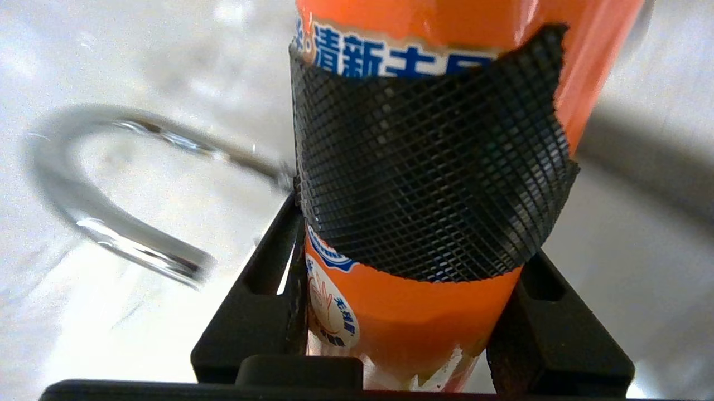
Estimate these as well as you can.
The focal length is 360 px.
| closer: pixel [235, 109] or pixel [89, 343] | pixel [235, 109] |
| Euclidean pixel [235, 109]–pixel [117, 100] (inches) | 4.8 |
| range pixel [155, 92] to pixel [673, 67] (inches) | 19.3 |
